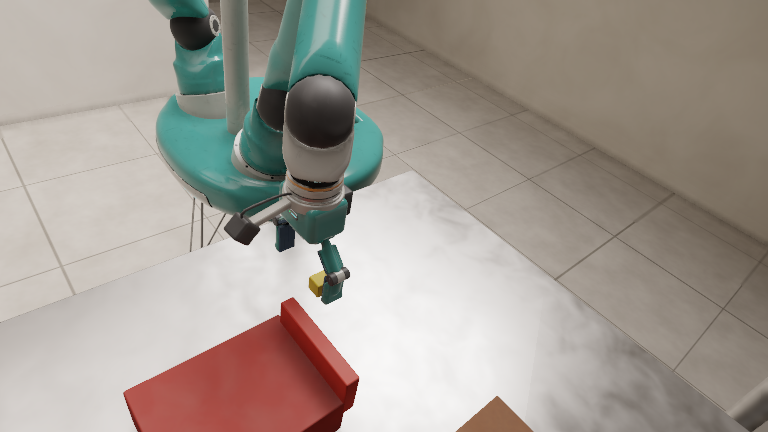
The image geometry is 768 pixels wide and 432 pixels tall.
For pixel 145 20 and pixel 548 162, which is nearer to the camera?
pixel 145 20

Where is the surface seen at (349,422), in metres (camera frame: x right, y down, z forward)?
(-0.040, 0.241, 0.561)

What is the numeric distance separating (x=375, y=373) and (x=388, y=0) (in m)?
4.095

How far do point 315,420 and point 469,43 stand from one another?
11.757 ft

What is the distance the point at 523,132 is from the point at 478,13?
101.6 centimetres

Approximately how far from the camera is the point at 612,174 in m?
2.936

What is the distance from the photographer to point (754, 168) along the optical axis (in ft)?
8.330

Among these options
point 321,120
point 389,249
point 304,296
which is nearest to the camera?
point 321,120

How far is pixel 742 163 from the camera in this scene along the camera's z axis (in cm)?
257.3

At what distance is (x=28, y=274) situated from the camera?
1710 millimetres

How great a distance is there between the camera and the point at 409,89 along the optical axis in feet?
11.121

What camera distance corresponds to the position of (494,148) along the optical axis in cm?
294.4

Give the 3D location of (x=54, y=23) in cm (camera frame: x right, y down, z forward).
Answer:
(-152.9, -89.3, 223.0)

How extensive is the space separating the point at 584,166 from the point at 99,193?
2623mm

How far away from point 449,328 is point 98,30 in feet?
8.166

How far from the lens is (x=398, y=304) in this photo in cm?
70.8

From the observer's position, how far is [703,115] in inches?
103.85

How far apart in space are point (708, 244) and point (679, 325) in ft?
2.428

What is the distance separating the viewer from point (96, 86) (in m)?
2.506

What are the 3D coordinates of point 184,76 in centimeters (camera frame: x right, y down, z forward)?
(-45.9, -32.1, 110.5)

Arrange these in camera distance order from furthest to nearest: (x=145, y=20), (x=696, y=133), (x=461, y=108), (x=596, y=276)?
(x=461, y=108)
(x=696, y=133)
(x=145, y=20)
(x=596, y=276)

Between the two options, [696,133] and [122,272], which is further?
[696,133]

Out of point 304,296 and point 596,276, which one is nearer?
point 304,296
